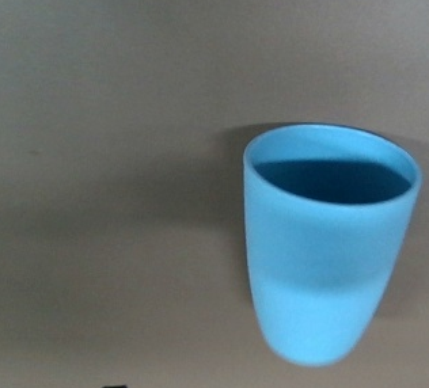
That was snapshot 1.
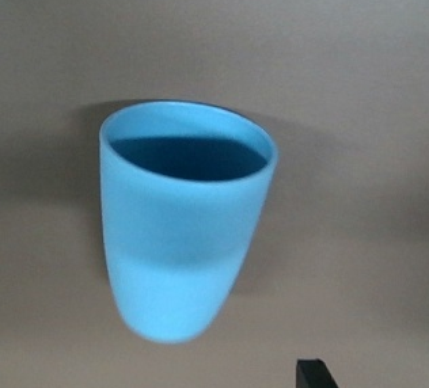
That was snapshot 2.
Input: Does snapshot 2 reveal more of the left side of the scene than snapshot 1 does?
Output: no
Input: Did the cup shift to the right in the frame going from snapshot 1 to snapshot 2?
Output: no
